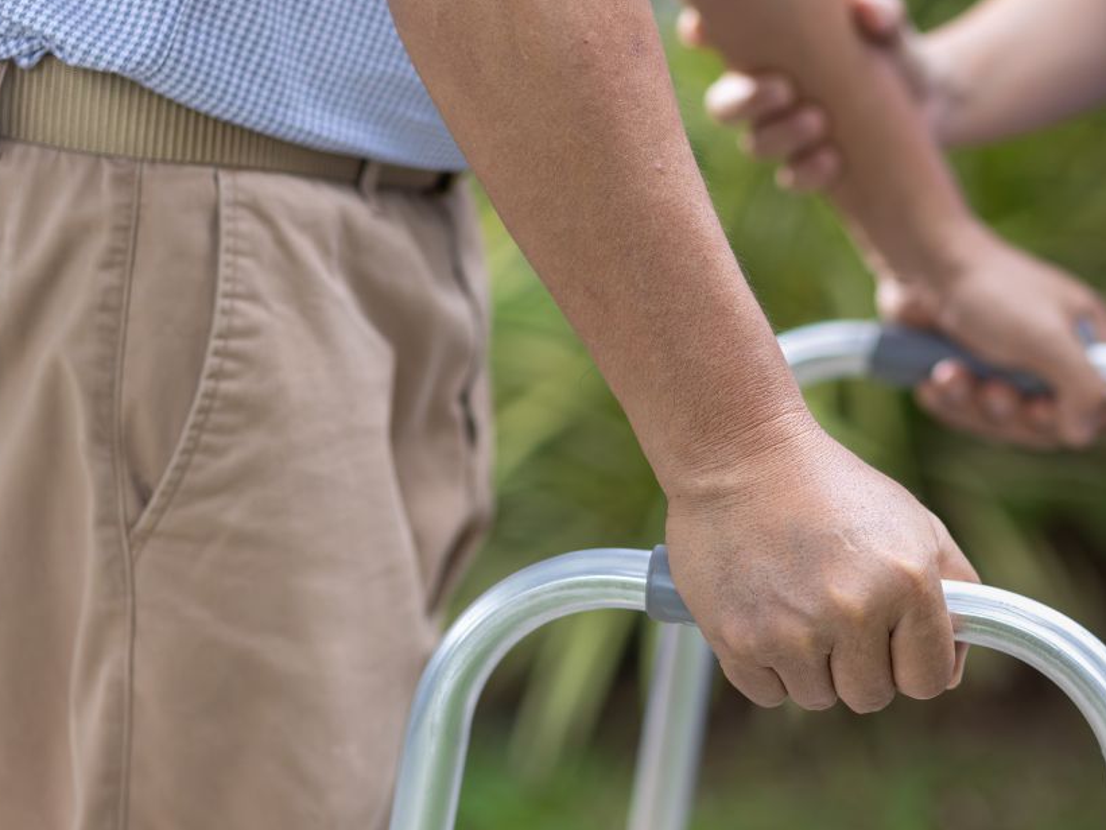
What's the grasp width for the gray foam walker grip located at (932, 349), in cm? Round it. Don't use digits.
three centimetres
How much does the trouser pocket located at (171, 334) measure along its longest side, in cm? Round it. Don't use digits.
seventeen centimetres
How far does the gray foam walker grip located at (932, 349) lie from the point of view of this shot, in cm? Round it. Don't use digits.
one hundred seventy-three centimetres
Where along the depth axis is the trouser pocket located at (171, 334), counting from the camera, in cm? Round it. Don't use digits.
one hundred thirty centimetres
Need depth of the walker leg located at (666, 765) from the camera. Use cm. Round it. Don't use digits.
one hundred seventy centimetres
